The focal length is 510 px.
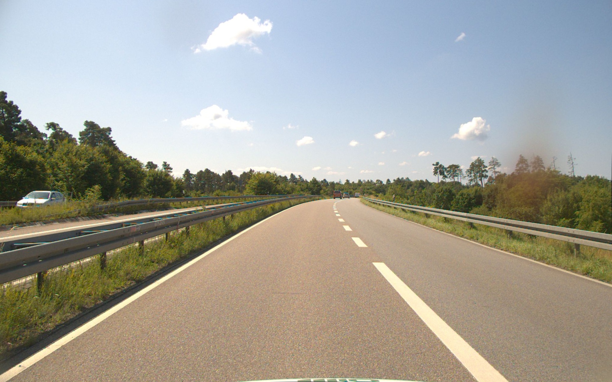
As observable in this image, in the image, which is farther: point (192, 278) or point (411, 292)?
point (192, 278)

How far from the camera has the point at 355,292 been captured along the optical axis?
778cm

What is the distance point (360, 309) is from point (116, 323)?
2983 millimetres

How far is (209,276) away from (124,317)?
9.99 feet

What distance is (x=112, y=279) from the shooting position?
8.08 metres

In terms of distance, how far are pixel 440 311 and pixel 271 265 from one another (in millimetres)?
4629

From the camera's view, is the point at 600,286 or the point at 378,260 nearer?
the point at 600,286

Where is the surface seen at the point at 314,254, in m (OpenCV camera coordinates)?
(0.07, 1.54, 12.45)

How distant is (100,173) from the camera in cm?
6186

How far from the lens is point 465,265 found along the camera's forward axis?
10.9m

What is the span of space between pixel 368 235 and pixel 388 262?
6.93 m

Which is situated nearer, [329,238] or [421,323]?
[421,323]

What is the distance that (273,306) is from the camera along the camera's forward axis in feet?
22.5

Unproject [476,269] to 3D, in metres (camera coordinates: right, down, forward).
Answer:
(3.37, 1.59, 10.45)

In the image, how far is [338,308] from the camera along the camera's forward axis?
6806 mm

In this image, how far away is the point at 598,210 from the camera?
60.2 meters

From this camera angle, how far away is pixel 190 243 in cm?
1267

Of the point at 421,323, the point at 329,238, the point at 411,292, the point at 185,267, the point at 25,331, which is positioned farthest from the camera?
the point at 329,238

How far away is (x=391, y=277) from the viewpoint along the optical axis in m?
9.26

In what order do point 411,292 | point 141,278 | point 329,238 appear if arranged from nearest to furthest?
point 411,292, point 141,278, point 329,238

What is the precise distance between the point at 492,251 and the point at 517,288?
18.7ft

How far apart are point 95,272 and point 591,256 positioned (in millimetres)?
10336

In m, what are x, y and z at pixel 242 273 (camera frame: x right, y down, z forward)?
(-1.26, 1.51, 9.47)
